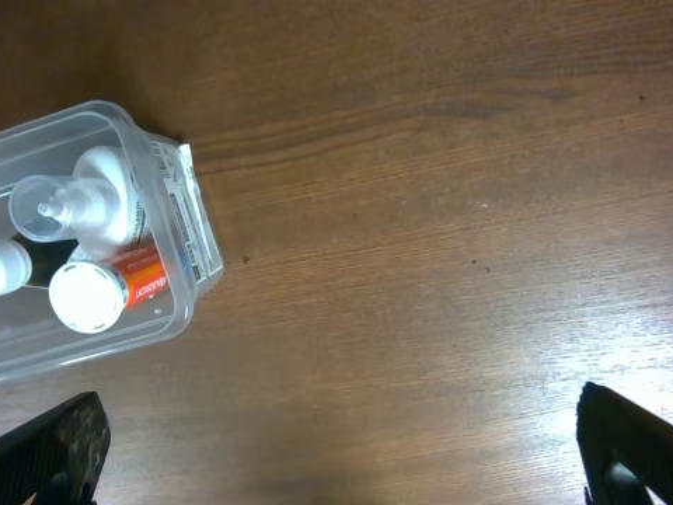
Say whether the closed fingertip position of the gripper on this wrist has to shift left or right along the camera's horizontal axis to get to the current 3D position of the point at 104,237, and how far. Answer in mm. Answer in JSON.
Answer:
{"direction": "left", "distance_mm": 118}

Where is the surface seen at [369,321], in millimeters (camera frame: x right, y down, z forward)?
(24, 52, 341)

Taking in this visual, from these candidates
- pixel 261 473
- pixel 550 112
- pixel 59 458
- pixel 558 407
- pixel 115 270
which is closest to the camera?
pixel 59 458

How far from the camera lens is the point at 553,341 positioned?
13.03 inches

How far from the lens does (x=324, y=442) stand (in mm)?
360

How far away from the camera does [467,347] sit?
1.107 feet

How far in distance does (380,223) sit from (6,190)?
11.49 inches

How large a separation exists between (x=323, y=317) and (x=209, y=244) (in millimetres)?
99

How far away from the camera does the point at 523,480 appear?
0.35m

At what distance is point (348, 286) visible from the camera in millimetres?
338

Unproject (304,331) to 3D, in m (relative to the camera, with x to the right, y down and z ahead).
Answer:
(-0.024, 0.060, 0.346)

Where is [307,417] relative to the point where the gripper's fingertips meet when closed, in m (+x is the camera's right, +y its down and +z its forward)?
(-0.020, 0.095, 0.263)

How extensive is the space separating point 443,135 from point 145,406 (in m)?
0.32

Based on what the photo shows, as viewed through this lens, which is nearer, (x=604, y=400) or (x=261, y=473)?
(x=604, y=400)

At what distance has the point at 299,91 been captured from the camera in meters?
0.32

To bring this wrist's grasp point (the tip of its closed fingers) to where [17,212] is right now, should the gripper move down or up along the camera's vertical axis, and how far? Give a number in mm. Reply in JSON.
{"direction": "up", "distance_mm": 52}

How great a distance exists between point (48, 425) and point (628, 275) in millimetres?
351

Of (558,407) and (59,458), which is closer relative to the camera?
(59,458)

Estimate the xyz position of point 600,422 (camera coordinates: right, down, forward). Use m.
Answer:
(0.048, 0.031, 0.083)

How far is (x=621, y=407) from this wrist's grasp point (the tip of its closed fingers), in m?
0.06

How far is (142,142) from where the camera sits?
0.24m

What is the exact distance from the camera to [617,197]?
0.31 metres

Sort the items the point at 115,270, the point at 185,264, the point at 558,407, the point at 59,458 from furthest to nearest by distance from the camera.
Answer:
1. the point at 558,407
2. the point at 185,264
3. the point at 115,270
4. the point at 59,458

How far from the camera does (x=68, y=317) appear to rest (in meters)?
0.21

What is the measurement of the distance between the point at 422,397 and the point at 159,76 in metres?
0.31

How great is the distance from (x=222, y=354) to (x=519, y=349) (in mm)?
224

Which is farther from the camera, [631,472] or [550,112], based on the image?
[550,112]
